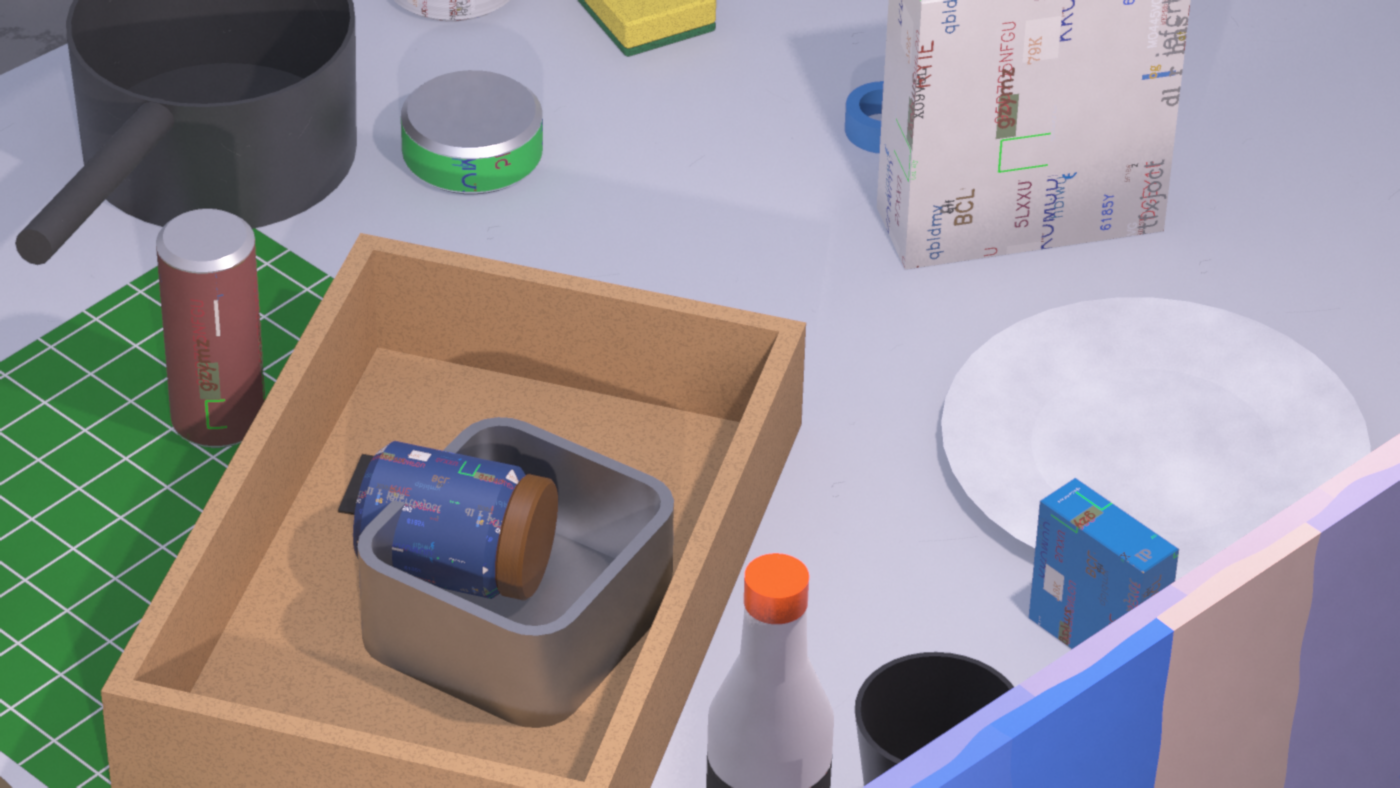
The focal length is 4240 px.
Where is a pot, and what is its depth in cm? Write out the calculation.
Pixel: (205, 144)
Edge pixels: (79, 132), (356, 132)
Span in pixels = 356 − 79 = 277 px
Physical span ≈ 16.3 cm
Depth = focal length × physical span / span in pixels = 4240 × 16.3 / 277 = 249.5 cm
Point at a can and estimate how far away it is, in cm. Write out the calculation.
Pixel: (211, 326)
Edge pixels: (163, 332), (259, 324)
Span in pixels = √((259 − 163)² + (332 − 324)²) = 96 px
Physical span ≈ 5.3 cm
Depth = focal length × physical span / span in pixels = 4240 × 5.3 / 96 = 234.1 cm
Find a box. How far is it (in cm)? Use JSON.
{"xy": [1093, 564], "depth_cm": 219.9}
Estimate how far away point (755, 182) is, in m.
2.545
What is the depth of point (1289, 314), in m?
2.461
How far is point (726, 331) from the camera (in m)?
2.336
